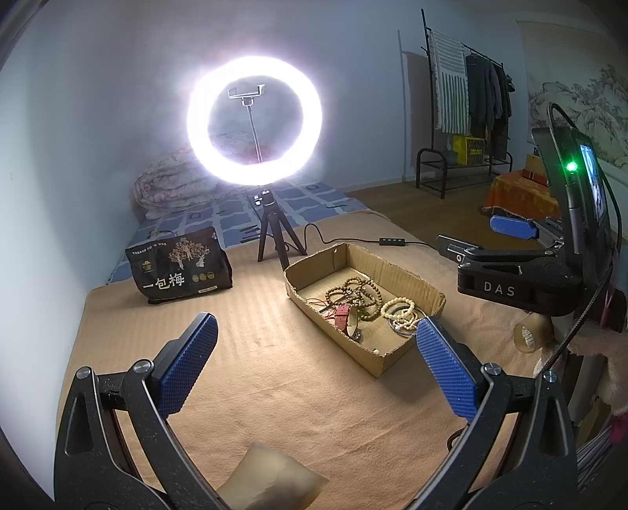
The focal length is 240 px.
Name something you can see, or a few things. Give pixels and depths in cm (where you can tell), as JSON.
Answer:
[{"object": "small tan pouch", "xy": [271, 483]}, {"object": "cream bead bracelet", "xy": [398, 308]}, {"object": "shallow cardboard box", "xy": [428, 292], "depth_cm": 37.8}, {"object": "red strap", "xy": [342, 314], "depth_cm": 34.5}]

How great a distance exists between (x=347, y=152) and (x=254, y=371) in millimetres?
1845

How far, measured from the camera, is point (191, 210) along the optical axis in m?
1.068

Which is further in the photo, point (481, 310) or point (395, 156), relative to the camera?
point (395, 156)

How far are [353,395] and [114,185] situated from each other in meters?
1.170

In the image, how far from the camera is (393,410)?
0.256 metres

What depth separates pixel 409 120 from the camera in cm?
190.3

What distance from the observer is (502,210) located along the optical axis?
51.12 inches

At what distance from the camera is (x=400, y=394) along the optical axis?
0.275 metres

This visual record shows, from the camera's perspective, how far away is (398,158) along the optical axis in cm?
205.5

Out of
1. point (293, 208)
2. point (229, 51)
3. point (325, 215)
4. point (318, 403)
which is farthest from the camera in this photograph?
point (229, 51)

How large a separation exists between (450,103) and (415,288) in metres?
1.936

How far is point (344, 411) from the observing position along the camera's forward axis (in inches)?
10.49

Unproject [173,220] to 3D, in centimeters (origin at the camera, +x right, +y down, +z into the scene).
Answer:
(-65.9, -12.8, 98.4)

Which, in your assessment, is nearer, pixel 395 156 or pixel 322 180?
pixel 322 180

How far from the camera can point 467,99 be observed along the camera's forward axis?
1542mm

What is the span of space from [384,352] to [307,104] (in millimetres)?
451

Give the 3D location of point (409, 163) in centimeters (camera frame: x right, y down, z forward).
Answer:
(91.0, -81.1, 211.8)
